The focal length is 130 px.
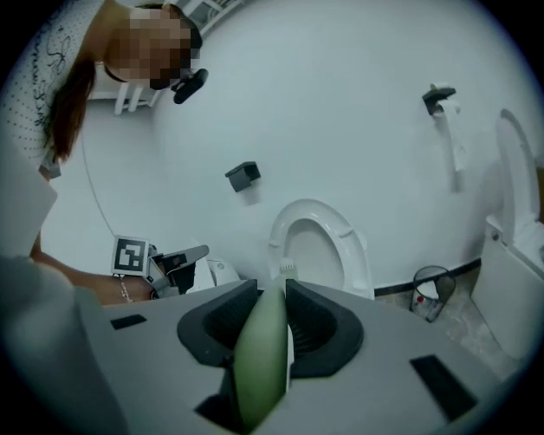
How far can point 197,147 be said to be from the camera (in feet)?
2.979

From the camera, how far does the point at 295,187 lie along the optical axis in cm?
68.6

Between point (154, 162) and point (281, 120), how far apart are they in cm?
150.1

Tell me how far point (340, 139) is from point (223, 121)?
2.411 ft

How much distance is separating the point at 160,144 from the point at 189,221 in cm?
100.8

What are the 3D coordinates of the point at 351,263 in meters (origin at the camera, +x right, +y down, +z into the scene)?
(0.242, 0.142, 0.354)

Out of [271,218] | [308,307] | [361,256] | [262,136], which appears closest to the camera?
[308,307]

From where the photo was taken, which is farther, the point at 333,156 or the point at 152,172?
the point at 152,172

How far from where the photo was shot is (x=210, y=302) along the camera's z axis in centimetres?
6.4

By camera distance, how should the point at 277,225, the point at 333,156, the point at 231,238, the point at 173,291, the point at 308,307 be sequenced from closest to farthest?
1. the point at 308,307
2. the point at 173,291
3. the point at 277,225
4. the point at 333,156
5. the point at 231,238

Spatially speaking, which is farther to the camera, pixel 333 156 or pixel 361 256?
pixel 333 156

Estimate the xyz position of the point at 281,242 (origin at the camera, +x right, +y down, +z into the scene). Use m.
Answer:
(0.034, 0.091, 0.477)

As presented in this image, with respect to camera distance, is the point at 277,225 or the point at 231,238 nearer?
the point at 277,225

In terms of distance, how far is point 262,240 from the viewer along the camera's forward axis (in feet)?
2.987

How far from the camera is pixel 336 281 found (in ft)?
1.359

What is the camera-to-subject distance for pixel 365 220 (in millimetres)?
580

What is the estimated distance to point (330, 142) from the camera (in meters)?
0.535

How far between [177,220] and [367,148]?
1.713m

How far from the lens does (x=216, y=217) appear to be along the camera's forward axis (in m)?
1.057

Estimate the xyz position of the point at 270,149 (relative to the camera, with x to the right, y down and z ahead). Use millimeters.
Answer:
(-7, -375, 672)

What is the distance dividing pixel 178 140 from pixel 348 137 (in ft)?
4.591

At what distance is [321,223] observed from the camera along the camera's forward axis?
393mm

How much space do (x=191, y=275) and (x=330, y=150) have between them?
0.706 meters
